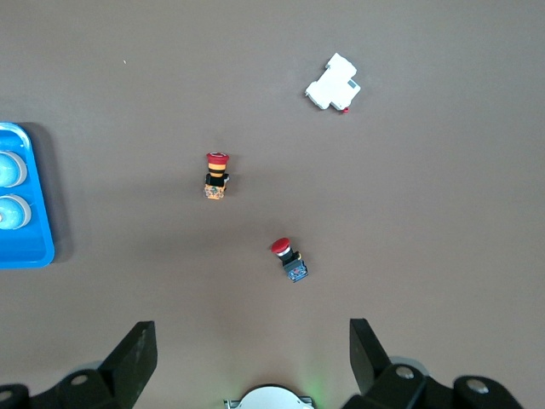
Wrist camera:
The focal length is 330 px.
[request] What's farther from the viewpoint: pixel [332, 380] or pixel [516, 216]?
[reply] pixel [332, 380]
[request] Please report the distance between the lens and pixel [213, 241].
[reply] 24.5 inches
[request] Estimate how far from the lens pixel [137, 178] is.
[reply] 23.4 inches
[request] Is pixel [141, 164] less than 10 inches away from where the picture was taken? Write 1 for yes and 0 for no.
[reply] 0
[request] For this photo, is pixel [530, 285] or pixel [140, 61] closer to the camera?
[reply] pixel [140, 61]
